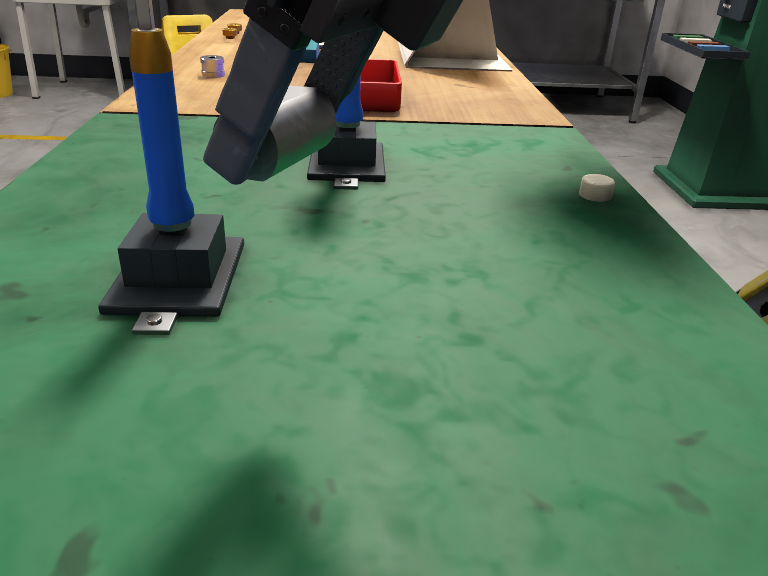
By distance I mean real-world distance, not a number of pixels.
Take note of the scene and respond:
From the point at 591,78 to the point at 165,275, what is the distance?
4021mm

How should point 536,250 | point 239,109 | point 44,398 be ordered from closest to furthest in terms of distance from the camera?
1. point 239,109
2. point 44,398
3. point 536,250

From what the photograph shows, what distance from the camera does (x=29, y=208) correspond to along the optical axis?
584mm

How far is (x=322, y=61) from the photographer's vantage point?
337mm

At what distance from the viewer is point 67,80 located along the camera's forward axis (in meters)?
4.249

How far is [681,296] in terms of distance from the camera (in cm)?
49.5

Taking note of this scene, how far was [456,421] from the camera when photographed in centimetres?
36.3

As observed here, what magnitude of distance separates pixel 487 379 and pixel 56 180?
18.95 inches

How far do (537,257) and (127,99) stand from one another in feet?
2.129

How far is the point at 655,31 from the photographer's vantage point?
365.1 cm

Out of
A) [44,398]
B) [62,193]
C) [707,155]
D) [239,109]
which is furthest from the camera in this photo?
[707,155]

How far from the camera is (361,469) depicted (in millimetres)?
329

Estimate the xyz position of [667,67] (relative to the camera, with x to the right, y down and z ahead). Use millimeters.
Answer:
(1891, -1470, 4408)

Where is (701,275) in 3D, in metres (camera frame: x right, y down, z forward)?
(0.252, -0.010, 0.526)

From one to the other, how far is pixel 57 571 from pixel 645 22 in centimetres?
476.4

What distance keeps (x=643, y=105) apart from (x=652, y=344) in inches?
170.14

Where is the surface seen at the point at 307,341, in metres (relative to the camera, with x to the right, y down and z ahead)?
(-0.049, 0.034, 0.424)

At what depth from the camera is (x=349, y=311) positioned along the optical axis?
1.501 ft

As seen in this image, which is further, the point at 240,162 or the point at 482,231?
the point at 482,231

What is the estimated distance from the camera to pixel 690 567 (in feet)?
0.942

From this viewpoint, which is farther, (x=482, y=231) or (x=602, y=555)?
(x=482, y=231)

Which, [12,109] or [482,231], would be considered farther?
[12,109]

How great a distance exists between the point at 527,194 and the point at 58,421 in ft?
1.555
